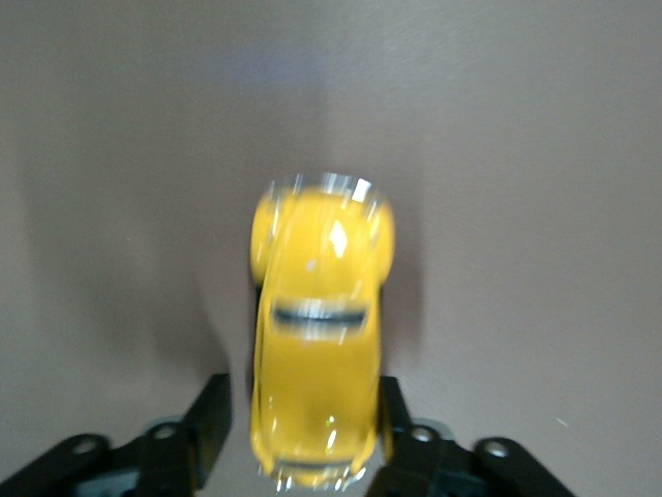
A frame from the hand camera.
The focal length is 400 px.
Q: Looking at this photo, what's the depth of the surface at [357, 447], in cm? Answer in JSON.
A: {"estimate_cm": 13.2}
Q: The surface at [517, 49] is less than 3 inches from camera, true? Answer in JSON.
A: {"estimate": false}
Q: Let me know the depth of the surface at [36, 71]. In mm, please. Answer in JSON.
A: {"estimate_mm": 134}
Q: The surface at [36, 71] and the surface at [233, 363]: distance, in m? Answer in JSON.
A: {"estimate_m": 0.122}
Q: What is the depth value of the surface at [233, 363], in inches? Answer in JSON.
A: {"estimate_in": 6.0}
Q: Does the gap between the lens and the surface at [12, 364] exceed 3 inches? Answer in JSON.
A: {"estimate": true}
